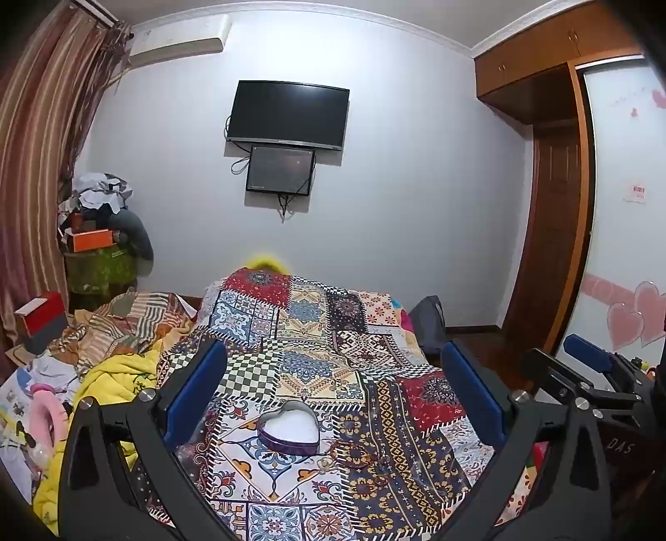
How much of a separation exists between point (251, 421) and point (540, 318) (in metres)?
2.167

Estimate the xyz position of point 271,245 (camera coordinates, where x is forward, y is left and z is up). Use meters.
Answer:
(1.645, 0.411, 0.146)

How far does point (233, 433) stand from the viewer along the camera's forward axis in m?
0.321

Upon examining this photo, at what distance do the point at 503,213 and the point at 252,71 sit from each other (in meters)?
2.261

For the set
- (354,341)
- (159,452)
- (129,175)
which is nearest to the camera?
(159,452)

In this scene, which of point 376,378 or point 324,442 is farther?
point 376,378

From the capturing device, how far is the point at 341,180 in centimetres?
159.5

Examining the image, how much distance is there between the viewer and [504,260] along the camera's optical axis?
6.358ft

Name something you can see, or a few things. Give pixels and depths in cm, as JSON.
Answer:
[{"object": "patchwork cloth", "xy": [316, 333], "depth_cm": 81.9}, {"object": "heart-shaped box", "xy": [287, 428], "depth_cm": 34.6}]

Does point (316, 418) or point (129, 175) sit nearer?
point (316, 418)

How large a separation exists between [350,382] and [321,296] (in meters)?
0.516

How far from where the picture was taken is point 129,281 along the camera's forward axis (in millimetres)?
1370

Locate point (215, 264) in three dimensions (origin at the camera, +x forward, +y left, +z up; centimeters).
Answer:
(161.7, 81.1, 2.4)

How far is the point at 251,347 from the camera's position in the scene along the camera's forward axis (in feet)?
2.257

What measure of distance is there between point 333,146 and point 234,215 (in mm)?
775

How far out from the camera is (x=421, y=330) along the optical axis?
5.356 feet

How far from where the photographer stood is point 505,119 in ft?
5.284

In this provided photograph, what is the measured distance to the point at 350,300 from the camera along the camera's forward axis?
991 millimetres
